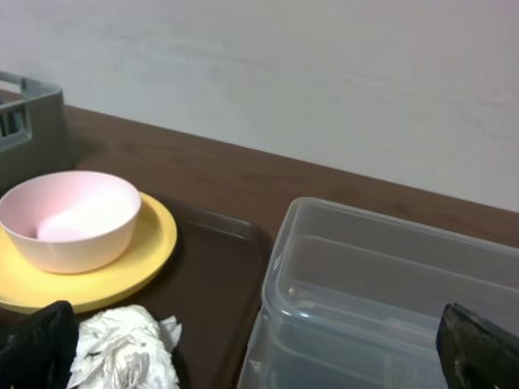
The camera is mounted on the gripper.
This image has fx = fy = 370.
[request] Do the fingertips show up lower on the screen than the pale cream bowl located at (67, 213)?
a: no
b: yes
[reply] b
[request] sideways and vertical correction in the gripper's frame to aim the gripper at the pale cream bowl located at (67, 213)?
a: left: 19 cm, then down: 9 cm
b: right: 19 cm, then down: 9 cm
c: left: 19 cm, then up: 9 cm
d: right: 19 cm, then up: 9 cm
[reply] a
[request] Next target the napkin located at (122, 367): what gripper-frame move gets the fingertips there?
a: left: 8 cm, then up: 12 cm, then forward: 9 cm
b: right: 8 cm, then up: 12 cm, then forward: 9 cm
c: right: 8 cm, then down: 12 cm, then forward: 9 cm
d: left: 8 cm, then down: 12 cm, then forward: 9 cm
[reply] d
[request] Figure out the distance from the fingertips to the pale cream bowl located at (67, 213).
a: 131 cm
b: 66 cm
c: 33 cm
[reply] c
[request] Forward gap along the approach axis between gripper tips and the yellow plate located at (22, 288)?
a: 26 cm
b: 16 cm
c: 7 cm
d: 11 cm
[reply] b
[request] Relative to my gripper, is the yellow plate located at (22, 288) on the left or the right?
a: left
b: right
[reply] a
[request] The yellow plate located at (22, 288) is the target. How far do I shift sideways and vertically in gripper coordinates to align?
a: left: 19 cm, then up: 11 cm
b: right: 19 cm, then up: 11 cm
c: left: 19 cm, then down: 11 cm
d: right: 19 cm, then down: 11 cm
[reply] c
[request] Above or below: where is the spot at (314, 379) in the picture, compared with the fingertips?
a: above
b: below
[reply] b
